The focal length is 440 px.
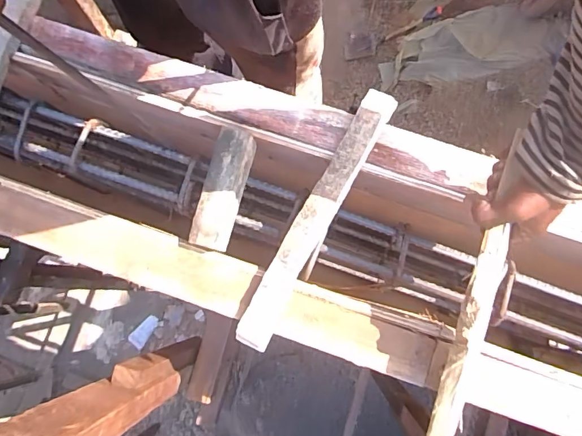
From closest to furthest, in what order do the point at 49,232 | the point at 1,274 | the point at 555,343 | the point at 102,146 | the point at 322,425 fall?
the point at 49,232 < the point at 555,343 < the point at 102,146 < the point at 1,274 < the point at 322,425

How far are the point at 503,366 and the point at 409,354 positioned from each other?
108 mm

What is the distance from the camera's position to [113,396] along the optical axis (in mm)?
596

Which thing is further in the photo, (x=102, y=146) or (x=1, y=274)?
(x=1, y=274)

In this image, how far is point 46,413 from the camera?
1.587 feet

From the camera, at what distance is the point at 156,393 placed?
71.1 cm

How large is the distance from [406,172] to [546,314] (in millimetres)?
383

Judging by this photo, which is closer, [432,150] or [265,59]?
[432,150]

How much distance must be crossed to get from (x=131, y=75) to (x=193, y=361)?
57.3 centimetres

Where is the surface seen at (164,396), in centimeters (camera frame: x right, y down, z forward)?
(-21.4, 30.3, 75.9)

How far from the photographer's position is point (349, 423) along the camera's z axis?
184.2cm

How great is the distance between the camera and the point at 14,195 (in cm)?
56.6

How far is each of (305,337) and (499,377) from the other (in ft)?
0.75

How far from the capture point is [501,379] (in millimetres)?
496

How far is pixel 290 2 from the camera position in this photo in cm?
50.6

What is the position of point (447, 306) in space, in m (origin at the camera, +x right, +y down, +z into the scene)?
(0.250, 0.140, 0.685)

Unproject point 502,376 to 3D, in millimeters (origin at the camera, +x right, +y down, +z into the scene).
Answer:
(246, 184, 495)

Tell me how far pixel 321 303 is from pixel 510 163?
259 millimetres

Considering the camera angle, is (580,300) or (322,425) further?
(322,425)

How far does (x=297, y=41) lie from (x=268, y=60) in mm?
128

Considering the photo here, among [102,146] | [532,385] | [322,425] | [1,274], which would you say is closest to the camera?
[532,385]

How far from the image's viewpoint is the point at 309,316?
52.4 cm

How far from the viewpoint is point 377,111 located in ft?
1.75
